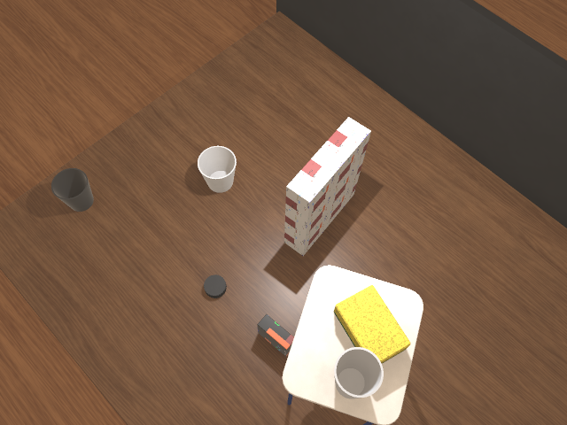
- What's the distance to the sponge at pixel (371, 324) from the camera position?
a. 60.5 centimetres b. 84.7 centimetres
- b
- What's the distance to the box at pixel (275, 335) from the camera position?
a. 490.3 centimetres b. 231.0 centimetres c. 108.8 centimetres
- c
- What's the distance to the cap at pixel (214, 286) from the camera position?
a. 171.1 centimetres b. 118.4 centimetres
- b
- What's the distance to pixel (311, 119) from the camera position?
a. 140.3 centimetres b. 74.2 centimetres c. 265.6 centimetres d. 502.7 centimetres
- a
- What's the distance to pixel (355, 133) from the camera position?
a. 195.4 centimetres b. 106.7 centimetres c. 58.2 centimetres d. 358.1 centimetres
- b
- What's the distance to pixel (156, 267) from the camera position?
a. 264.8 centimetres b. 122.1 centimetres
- b
